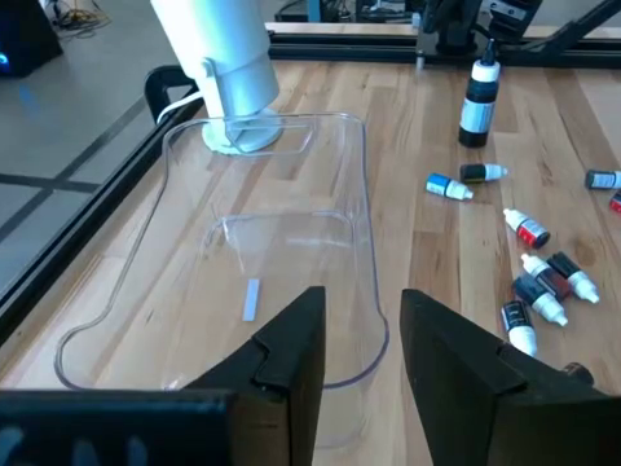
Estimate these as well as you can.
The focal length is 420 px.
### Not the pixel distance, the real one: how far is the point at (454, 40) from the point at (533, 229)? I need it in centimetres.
41.0

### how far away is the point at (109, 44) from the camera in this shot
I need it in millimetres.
3356

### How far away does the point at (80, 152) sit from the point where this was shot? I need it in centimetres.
222.5

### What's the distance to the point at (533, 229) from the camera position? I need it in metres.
0.370

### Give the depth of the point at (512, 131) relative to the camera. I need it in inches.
20.4

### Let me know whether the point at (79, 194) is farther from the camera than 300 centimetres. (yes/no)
No.

